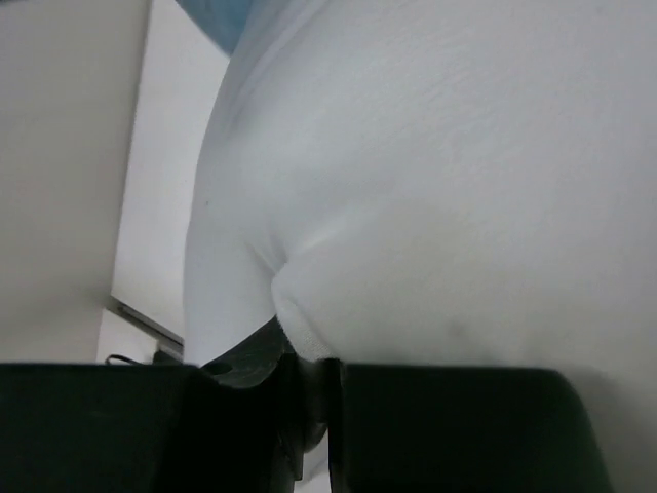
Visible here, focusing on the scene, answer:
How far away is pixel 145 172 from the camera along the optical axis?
68.0 cm

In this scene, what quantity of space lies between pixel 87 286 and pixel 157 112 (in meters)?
0.330

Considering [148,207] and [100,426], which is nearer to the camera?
[100,426]

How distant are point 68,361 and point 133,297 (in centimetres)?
17.7

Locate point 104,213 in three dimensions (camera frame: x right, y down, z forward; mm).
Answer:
(-416, -56, 709)

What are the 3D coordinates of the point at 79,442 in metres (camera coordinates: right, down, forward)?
(-0.019, 0.015, 0.030)

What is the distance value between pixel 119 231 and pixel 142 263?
0.102 meters

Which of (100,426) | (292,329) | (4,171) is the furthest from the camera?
(4,171)

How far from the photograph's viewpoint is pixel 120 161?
71.5cm

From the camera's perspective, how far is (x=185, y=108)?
0.621 meters

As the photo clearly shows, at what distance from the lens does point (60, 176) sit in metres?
0.645

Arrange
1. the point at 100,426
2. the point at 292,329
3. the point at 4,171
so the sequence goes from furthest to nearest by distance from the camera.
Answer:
the point at 4,171
the point at 292,329
the point at 100,426

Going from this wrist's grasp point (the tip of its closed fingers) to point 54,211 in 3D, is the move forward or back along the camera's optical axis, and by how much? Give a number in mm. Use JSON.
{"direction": "forward", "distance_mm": 499}

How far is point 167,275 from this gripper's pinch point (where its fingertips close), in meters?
0.542

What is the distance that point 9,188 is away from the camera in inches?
23.48

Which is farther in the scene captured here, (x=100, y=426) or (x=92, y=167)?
(x=92, y=167)

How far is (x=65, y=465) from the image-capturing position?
0.029 m

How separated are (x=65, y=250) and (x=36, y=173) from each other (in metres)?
0.132

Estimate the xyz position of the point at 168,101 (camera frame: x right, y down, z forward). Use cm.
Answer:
(-27.5, -23.4, 65.0)

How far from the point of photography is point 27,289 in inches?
25.07

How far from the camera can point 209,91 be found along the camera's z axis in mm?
584

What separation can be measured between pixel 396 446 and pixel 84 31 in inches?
32.11

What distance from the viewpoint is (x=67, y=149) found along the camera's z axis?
646 millimetres

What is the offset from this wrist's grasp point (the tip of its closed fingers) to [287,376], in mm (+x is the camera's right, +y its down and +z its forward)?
(-3, 5, -76)

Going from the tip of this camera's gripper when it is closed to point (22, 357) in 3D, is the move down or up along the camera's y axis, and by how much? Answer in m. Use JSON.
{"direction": "down", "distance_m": 0.166}

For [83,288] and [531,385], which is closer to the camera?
[531,385]
